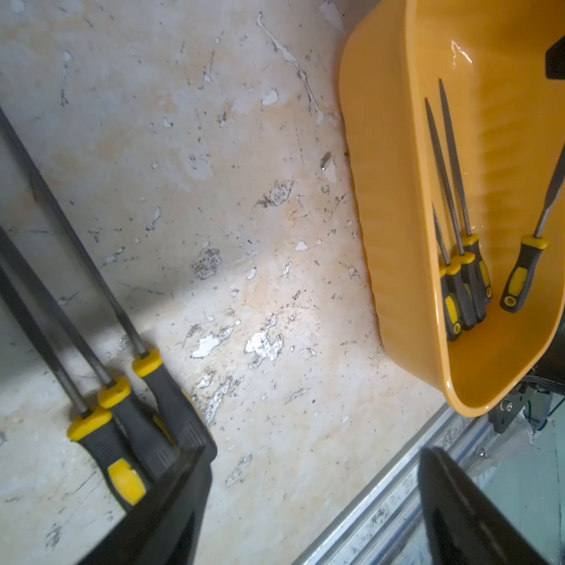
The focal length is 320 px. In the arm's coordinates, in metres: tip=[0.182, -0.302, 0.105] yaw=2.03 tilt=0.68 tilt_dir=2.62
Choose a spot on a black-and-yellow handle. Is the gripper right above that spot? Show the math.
Black-and-yellow handle: at (520, 277)
Spot straight below the gripper: (223, 365)
Gap right in the image: about 0.219 m
Gap up in the image: about 0.038 m
Image right, in the arm's axes = (cos(yaw), sin(yaw)) = (cos(2.03), sin(2.03)) = (-0.443, 0.896)
Image up, in the arm's axes = (-sin(yaw), cos(yaw)) = (-0.896, -0.443)
Move = gap right * image right + gap up * image up = 0.219 * (-0.443, 0.896) + 0.038 * (-0.896, -0.443) = (-0.131, 0.179) m
Target = tip + move = (0.182, -0.302) + (-0.131, 0.179) = (0.051, -0.123) m
Length of the move = sqrt((-0.131)^2 + 0.179^2) = 0.222 m
Lined up (within 0.02 m)? 0.222 >= 0.02, so no
